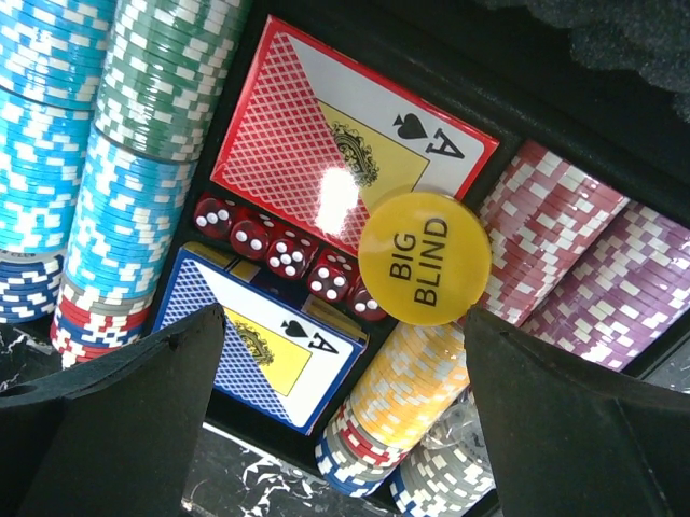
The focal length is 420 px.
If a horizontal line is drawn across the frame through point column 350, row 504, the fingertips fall above it.
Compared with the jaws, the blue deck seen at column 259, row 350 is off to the left.
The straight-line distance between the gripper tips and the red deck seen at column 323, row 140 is 7 centimeters.
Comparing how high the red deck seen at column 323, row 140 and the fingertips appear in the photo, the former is higher.
